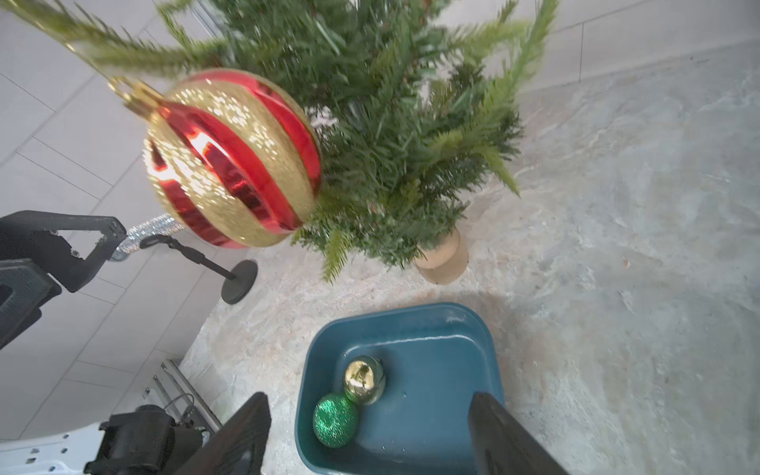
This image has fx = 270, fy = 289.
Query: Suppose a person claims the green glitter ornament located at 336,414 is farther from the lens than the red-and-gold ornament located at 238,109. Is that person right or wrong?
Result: Right.
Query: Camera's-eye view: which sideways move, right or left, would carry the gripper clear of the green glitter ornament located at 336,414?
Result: Right.
